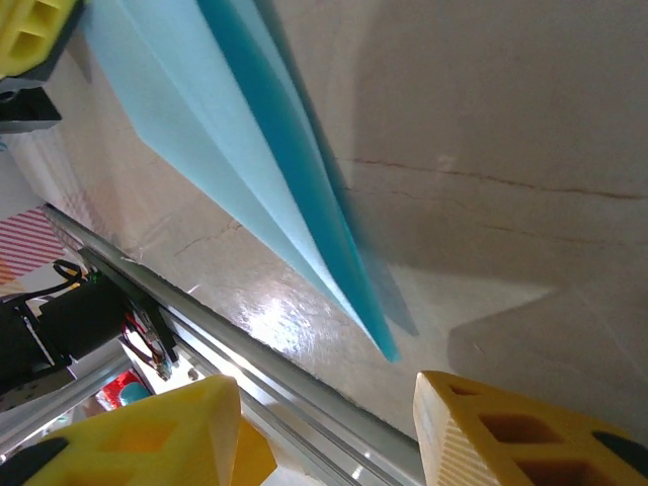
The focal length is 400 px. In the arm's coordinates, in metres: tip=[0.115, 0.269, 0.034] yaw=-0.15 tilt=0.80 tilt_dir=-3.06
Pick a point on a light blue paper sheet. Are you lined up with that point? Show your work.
Light blue paper sheet: pixel (198, 76)
Where the gripper would land if lowered vertically: (386, 339)
Error right in the image ≈ -0.068 m
Error up in the image ≈ 0.057 m
Image right, in the arm's axes = (cos(yaw), sin(yaw)) = (cos(-0.15), sin(-0.15)) = (0.989, -0.149)
Image up, in the arm's axes = (-sin(yaw), cos(yaw)) = (0.149, 0.989)
Move = error right * image right + error up * image up = -0.068 * (0.989, -0.149) + 0.057 * (0.149, 0.989) = (-0.059, 0.067) m
New position = tip + move = (0.115, 0.269) + (-0.059, 0.067) = (0.056, 0.336) m
Distance to move = sqrt((-0.059)^2 + 0.067^2) = 0.089 m
Lined up (within 0.02 m)? 0.089 >= 0.02, so no
